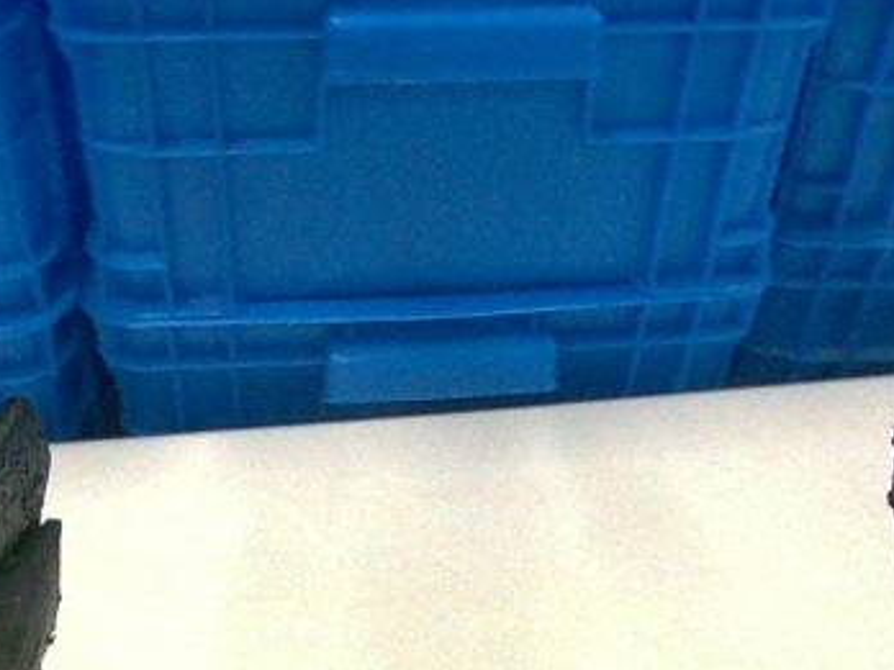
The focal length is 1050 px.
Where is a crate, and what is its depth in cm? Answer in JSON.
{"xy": [407, 121], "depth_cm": 41.4}
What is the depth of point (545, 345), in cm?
46.8
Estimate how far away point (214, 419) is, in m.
0.484
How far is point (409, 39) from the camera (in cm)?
38.0
